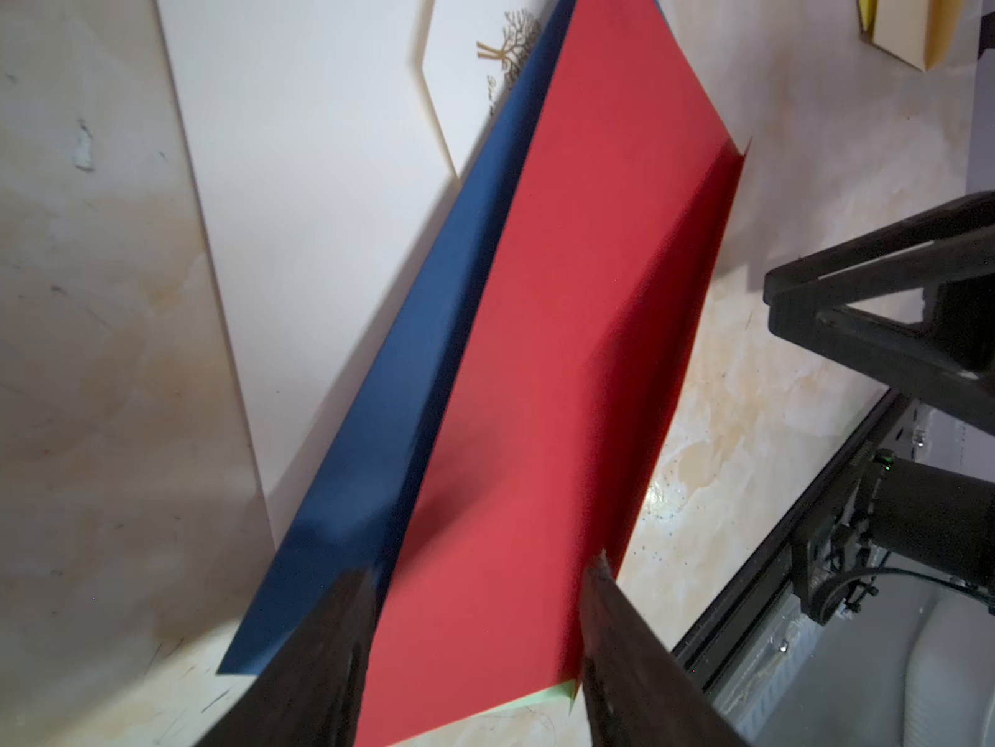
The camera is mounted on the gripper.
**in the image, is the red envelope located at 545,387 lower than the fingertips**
no

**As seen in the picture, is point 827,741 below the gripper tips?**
yes

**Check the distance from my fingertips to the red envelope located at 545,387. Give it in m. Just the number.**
0.064

